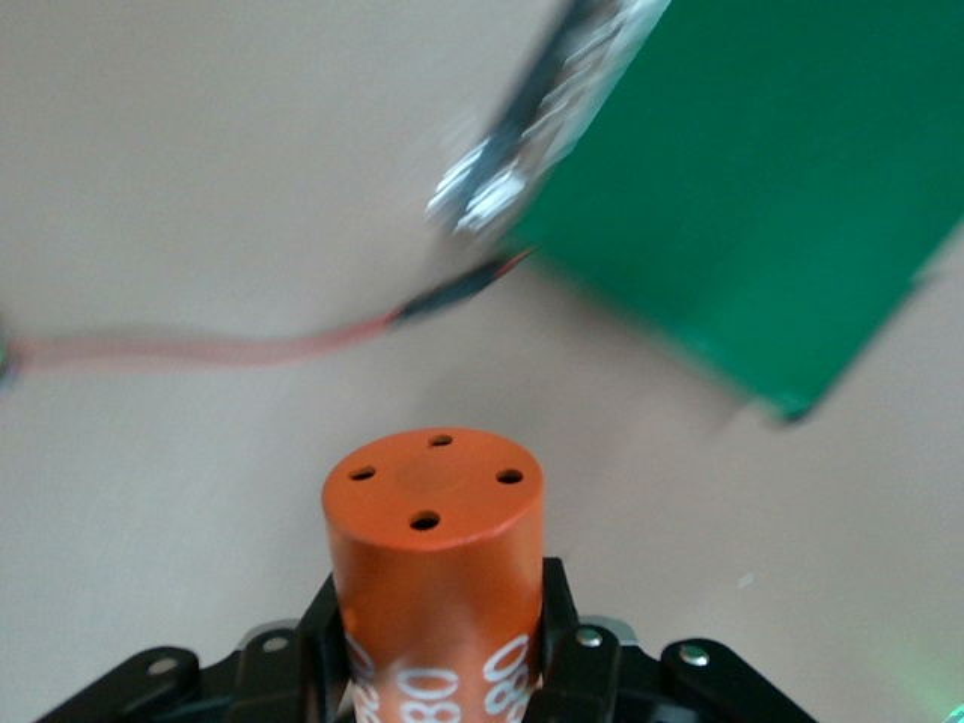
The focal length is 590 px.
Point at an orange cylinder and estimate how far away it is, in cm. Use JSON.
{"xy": [433, 511], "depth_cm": 11.3}
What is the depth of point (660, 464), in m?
0.331
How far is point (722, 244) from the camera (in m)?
0.222
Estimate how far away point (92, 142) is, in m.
0.260
